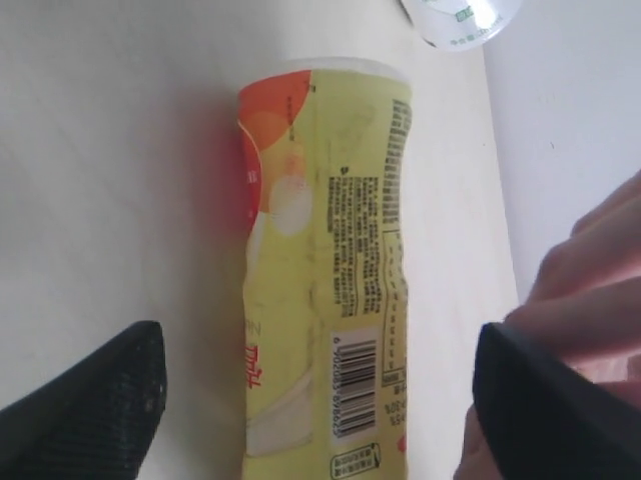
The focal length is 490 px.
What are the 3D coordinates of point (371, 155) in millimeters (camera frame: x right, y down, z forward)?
(17, -22, 163)

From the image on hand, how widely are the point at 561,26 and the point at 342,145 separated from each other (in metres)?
0.312

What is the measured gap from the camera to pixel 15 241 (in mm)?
135

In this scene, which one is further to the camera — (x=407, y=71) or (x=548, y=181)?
(x=548, y=181)

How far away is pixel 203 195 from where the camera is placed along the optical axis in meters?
0.185

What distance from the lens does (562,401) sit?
83mm

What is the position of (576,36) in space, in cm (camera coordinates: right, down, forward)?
(19.7, -14.1, 38.0)

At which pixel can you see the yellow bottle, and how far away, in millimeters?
(327,260), 160 millimeters

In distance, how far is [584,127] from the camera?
1.338 ft

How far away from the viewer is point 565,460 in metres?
0.082

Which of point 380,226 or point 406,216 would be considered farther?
point 406,216

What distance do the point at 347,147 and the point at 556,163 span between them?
34.1cm

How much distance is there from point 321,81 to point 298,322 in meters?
0.078

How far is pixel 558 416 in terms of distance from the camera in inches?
3.31

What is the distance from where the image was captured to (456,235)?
1.234 ft

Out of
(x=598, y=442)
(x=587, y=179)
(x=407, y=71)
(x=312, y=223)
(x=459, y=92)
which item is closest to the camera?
(x=598, y=442)

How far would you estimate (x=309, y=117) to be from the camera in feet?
0.516

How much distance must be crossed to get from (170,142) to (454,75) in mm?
258
